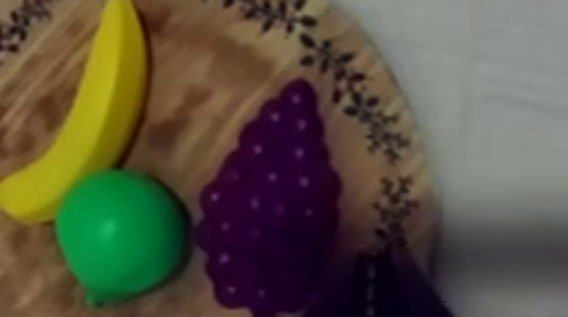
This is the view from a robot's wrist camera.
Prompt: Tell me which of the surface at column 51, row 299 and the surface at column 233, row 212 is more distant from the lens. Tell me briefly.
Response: The surface at column 51, row 299 is the more distant one.

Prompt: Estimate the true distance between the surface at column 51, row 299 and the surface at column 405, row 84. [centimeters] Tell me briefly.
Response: Close to 25.4 cm.

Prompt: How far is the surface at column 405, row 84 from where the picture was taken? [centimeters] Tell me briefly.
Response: Roughly 36.6 cm.

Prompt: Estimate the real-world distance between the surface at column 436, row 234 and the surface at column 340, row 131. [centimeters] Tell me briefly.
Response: About 7.5 cm.

